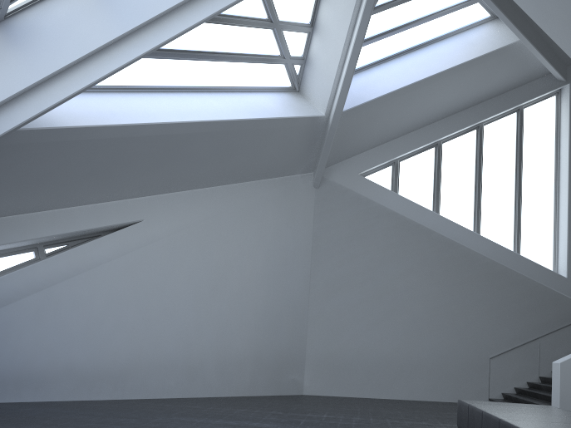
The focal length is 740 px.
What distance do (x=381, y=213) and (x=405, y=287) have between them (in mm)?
2144

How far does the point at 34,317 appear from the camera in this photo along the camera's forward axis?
42.7ft

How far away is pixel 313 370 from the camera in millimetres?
19390

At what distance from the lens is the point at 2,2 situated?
10401mm

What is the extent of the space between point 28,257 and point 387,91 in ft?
32.7

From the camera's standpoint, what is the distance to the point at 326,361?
1948 cm

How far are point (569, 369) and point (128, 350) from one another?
8.54 meters

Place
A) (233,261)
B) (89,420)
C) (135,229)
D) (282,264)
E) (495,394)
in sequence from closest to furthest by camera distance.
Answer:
1. (89,420)
2. (135,229)
3. (233,261)
4. (282,264)
5. (495,394)

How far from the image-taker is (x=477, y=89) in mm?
20920

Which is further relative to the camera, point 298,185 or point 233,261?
point 298,185

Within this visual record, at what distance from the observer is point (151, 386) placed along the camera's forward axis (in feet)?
49.5

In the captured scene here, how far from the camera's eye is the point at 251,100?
17066mm

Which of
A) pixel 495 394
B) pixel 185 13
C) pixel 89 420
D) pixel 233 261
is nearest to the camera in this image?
pixel 89 420

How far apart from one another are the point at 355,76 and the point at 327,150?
83.2 inches

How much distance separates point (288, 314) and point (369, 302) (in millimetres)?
2446

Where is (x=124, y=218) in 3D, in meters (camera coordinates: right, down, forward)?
(-3.27, 0.09, 15.01)

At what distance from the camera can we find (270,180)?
61.5 ft

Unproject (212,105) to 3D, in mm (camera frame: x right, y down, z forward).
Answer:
(-1559, -2298, 15884)

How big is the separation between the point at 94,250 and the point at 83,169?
1643 mm

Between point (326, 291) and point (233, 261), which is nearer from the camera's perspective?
point (233, 261)

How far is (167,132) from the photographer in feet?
47.9

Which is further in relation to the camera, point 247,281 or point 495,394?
point 495,394

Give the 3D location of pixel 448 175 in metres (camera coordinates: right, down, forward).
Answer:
(4.78, -1.12, 21.67)
